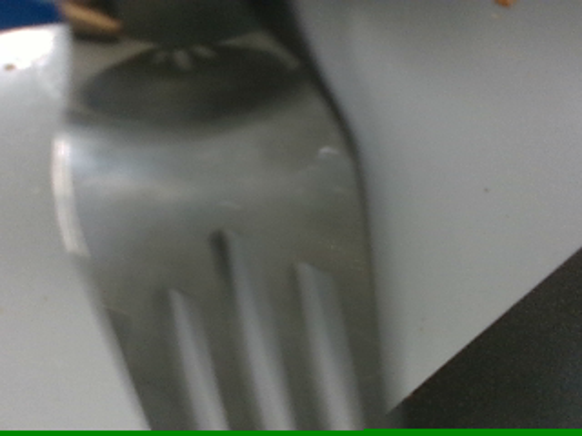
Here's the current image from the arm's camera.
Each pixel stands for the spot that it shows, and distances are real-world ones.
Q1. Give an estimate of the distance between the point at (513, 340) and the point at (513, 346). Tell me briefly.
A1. roughly 0.3 centimetres

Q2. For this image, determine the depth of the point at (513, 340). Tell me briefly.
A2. Roughly 28.5 centimetres from the viewpoint.

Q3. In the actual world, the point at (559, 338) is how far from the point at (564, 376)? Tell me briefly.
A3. Best guess: 2.0 centimetres.

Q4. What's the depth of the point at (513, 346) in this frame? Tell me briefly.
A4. 28.4 centimetres or so.

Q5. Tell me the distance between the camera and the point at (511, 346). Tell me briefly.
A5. The camera is 28.4 centimetres from the point at (511, 346).

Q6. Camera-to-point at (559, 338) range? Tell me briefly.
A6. That's 27.1 centimetres.

